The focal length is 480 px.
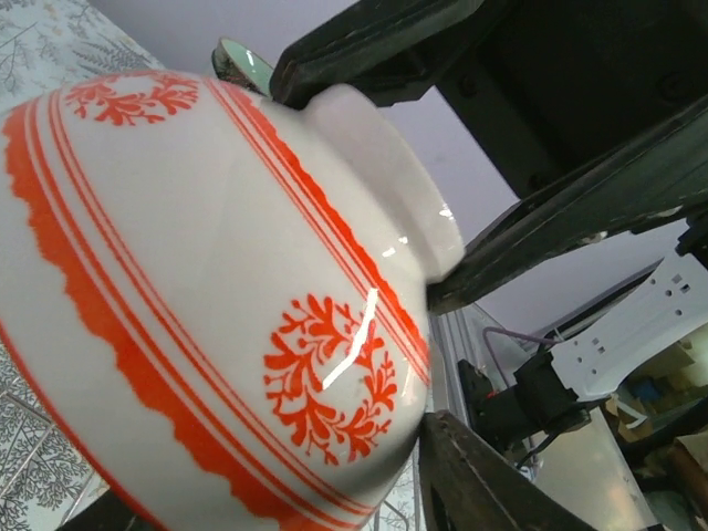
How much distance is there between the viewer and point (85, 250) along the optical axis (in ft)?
0.189

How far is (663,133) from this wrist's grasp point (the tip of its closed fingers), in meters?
0.094

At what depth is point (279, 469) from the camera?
6.4 cm

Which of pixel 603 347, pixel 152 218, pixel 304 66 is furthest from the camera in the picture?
pixel 603 347

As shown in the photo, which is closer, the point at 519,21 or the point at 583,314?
the point at 519,21

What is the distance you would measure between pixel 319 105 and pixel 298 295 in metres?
0.044

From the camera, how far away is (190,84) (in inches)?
3.22

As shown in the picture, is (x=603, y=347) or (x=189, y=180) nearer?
(x=189, y=180)

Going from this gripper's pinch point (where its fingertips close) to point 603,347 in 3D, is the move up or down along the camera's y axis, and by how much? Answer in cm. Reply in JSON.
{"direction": "down", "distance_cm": 5.2}

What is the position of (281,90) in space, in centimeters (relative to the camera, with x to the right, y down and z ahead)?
(-1.5, -3.6, 9.8)

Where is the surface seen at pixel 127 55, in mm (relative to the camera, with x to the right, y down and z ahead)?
(-272, -252, 549)

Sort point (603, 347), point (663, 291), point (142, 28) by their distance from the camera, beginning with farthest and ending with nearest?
1. point (142, 28)
2. point (603, 347)
3. point (663, 291)

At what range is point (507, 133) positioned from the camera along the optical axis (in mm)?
158

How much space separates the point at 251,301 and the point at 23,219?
31 millimetres

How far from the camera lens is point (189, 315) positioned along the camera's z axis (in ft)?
0.194

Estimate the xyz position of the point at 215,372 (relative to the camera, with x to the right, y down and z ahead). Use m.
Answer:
(-0.018, 0.014, 0.059)

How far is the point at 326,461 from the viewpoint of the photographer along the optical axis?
69 millimetres

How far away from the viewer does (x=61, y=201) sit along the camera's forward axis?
0.195 ft

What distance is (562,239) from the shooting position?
102mm

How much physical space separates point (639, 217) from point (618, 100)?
45 millimetres

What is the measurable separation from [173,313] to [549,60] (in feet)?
0.429

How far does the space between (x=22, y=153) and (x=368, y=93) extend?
9.5cm

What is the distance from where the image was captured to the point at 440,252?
0.093m

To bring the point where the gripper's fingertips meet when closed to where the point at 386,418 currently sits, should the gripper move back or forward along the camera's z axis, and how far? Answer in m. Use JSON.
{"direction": "back", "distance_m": 0.017}

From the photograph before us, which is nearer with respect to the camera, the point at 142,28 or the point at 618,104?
the point at 618,104

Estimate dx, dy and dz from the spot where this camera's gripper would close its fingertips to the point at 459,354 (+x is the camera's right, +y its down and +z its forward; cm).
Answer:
(16.3, 9.9, 64.1)
